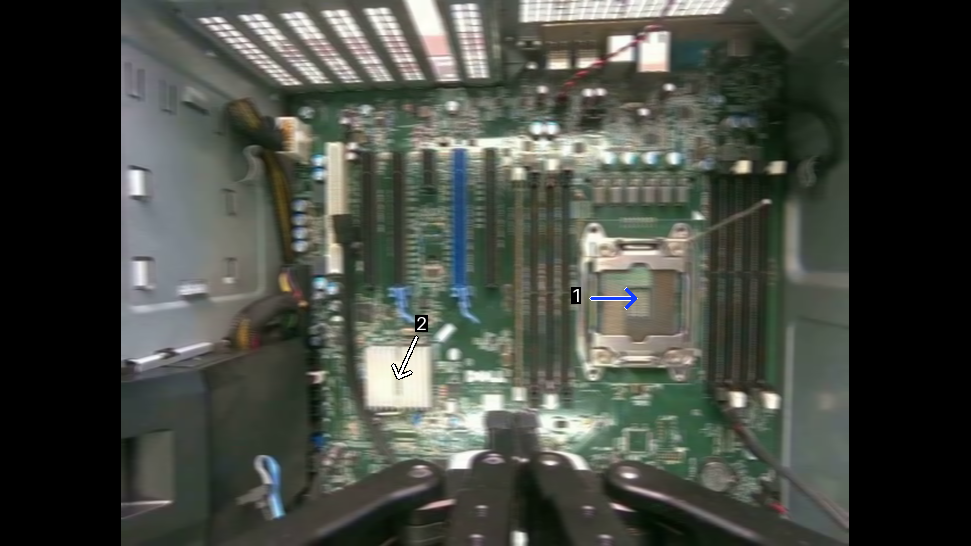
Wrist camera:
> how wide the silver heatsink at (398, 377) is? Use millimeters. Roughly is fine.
44
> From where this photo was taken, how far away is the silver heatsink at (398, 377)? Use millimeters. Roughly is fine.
298
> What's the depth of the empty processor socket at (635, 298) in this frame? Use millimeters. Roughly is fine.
291
